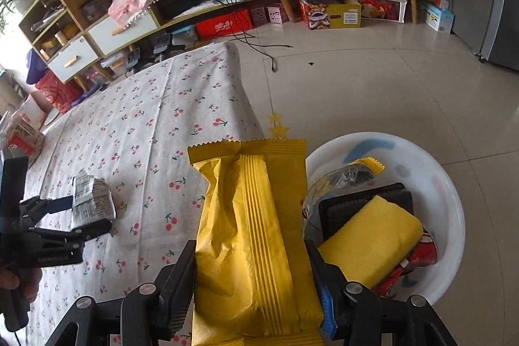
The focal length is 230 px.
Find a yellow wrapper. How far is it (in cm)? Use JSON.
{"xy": [256, 301], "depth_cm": 7.6}
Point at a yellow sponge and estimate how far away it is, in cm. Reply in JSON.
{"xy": [382, 233], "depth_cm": 16.8}
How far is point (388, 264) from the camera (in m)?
0.156
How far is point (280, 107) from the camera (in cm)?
68.1
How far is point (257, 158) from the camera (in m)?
0.122
